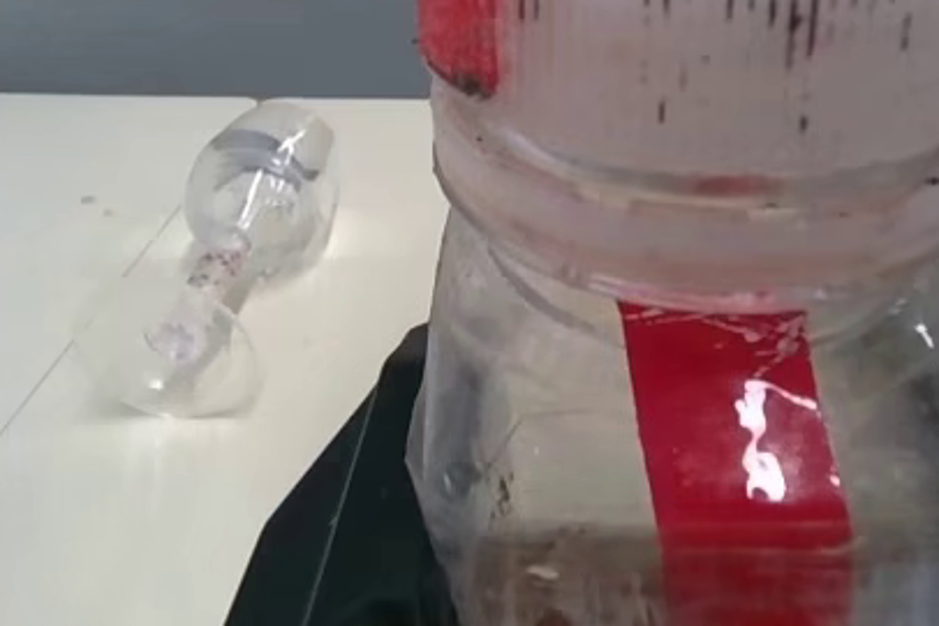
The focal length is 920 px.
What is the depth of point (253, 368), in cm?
38.1
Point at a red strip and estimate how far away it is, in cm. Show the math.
Location: (741, 460)
Opposite edges: (662, 557), (850, 534)
Apparent span = sqrt((850 - 662)**2 + (557 - 534)**2) = 189 px
Real span ~ 1.2 cm
Depth = focal length * real span / apparent span = 920 * 1.2 / 189 = 5.8 cm
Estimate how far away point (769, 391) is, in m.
0.06
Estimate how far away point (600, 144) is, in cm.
5.5
